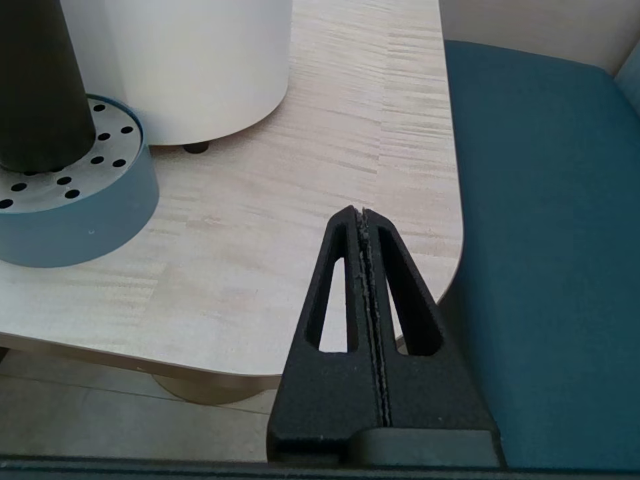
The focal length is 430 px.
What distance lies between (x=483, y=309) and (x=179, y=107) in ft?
1.641

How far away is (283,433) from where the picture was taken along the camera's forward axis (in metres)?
0.066

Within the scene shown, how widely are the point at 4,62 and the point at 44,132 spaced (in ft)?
0.147

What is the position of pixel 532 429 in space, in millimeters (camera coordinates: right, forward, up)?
(255, 512, -227)

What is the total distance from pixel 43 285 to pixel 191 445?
0.758 metres

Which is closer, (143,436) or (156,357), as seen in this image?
(156,357)

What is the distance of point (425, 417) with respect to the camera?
68 mm

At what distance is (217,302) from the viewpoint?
0.264m

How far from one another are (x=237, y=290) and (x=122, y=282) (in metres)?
0.071

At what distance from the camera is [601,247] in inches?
28.24

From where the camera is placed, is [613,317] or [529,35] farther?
[529,35]

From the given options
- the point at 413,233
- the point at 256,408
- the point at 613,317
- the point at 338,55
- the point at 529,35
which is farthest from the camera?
the point at 529,35

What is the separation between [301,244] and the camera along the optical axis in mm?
301

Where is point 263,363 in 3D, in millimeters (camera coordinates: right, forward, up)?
(-32, 241, -69)

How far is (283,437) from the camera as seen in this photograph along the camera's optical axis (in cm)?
6.5

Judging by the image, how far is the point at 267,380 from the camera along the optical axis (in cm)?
23.9

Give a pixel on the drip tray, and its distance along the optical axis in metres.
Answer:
[47, 199], 0.241 metres

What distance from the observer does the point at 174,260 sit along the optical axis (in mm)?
281
